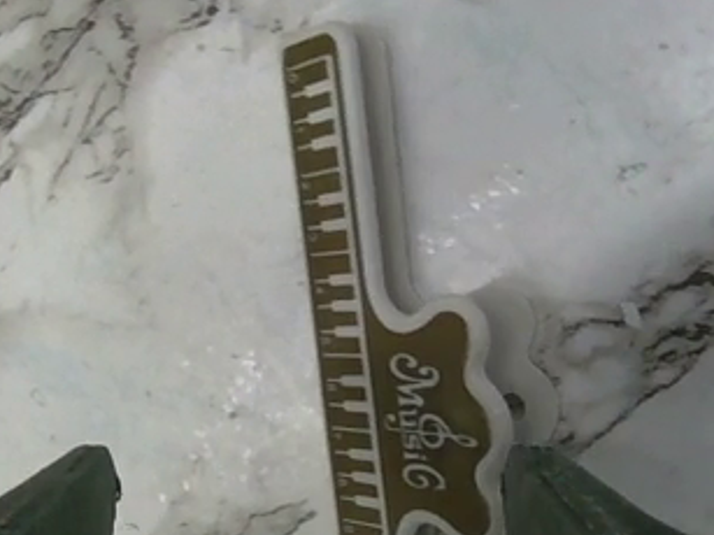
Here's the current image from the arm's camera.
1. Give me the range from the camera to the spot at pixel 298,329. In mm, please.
Estimated at 191 millimetres.
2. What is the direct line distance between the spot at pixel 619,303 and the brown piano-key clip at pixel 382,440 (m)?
The distance is about 0.051 metres.
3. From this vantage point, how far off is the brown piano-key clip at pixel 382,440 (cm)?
About 17.3 centimetres from the camera.
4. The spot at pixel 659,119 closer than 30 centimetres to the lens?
Yes.
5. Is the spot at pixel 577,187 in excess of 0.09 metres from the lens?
Yes.
